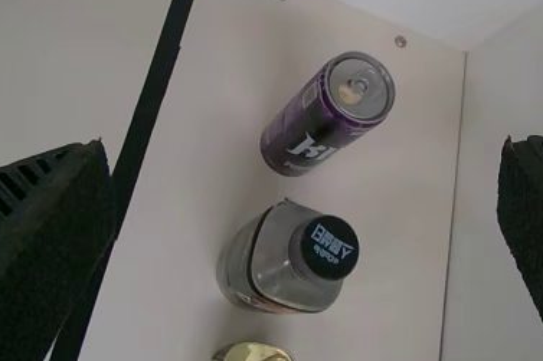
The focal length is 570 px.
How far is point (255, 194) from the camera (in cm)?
49.6
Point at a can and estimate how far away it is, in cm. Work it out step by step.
Location: (324, 112)
Endpoints: (299, 90), (351, 142)
Size in the image = sqrt((351 - 299)**2 + (142 - 90)**2) = 74 px
Actual size ~ 5.4 cm
Depth = focal length * actual size / size in the image = 570 * 5.4 / 74 = 41.6 cm
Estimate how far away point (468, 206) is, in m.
0.555
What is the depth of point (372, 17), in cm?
61.5
